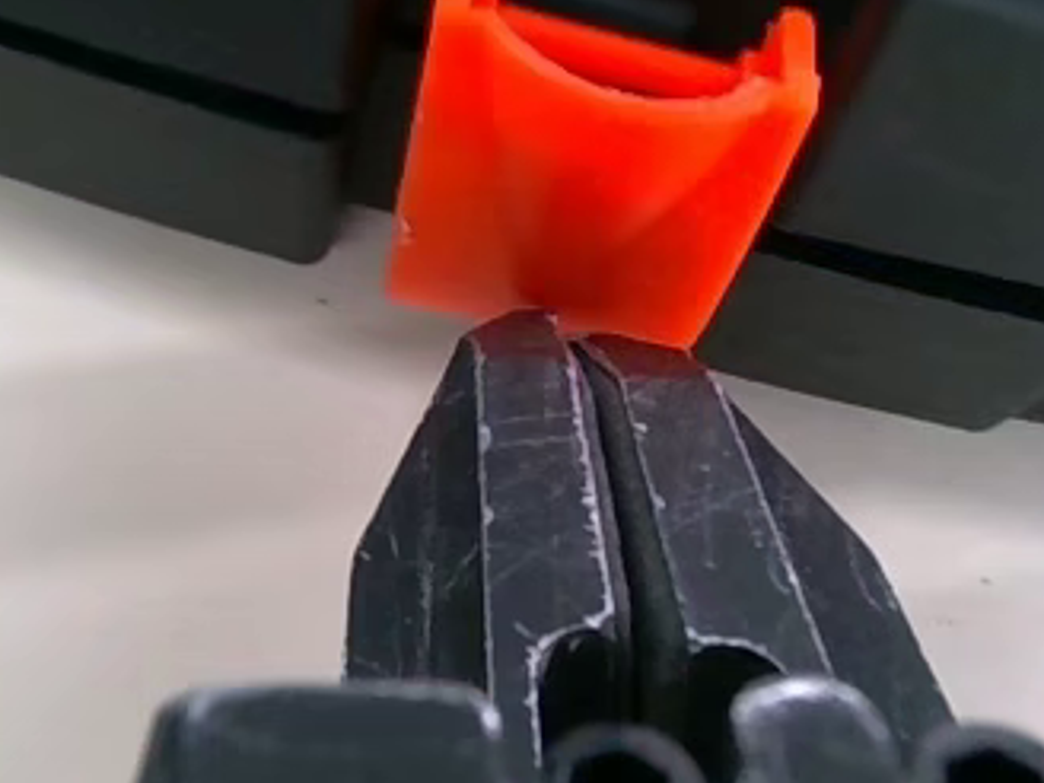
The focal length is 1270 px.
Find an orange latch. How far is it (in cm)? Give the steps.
Location: (596, 173)
Edges: (417, 107), (771, 200)
Span in pixels = √((771 − 417)² + (200 − 107)²) = 366 px
True span ≈ 2.5 cm
Distance = focal length × true span ÷ span in pixels = 1270 × 2.5 ÷ 366 = 8.7 cm
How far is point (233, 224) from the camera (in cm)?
12.3
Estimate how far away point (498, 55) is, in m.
0.078
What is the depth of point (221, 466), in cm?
11.7
